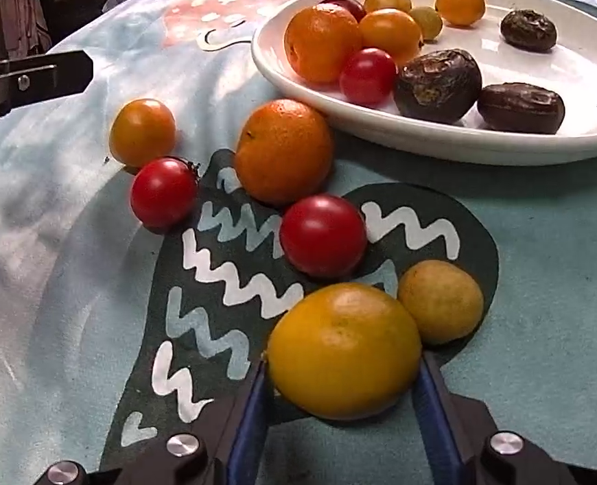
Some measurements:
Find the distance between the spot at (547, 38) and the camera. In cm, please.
23.6cm.

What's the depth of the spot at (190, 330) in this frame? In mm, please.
152mm.

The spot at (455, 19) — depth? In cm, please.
27.6cm.

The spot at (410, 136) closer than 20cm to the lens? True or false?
True.

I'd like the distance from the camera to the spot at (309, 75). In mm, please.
220mm.

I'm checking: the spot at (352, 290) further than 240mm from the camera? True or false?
False.

